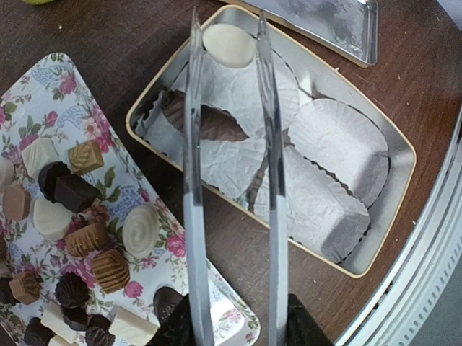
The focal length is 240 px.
Looking at this image, which object is farther from the gripper's fingertips: the cream-white chocolate at x=229, y=45 or the floral tray at x=43, y=79?
the floral tray
To bring the brown chocolate at x=88, y=240 over to the floral tray at x=43, y=79, does the robot need to move it down or up in the image?
up
Across the image, toward the brown chocolate at x=88, y=240, which way does the cream-white chocolate at x=229, y=45 need to go? Left or right?
left
So if the arm pushes the gripper 3.3 centimetres forward, do the fingertips end up past the brown chocolate at x=88, y=240 or not?
no
